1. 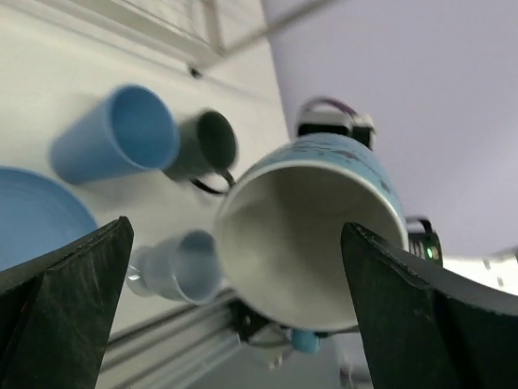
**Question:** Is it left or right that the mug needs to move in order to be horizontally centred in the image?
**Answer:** right

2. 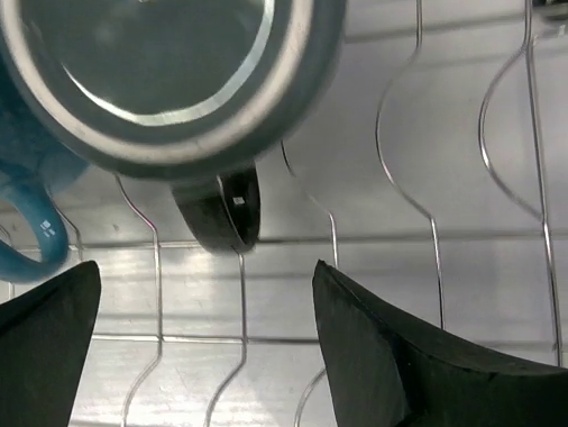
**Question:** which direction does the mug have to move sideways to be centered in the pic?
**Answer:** right

